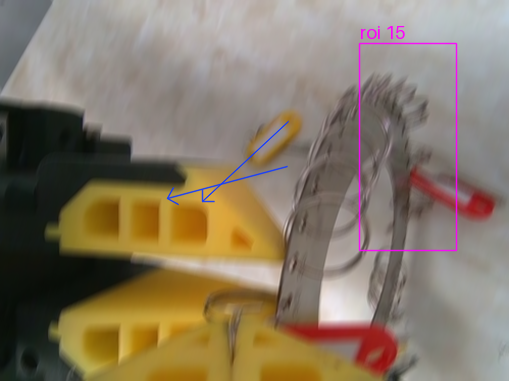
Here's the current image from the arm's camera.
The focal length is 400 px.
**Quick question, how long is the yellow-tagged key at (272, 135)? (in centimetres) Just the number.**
4.8

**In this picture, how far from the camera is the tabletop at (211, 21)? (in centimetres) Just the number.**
37.4

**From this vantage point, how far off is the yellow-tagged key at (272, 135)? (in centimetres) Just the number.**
29.8

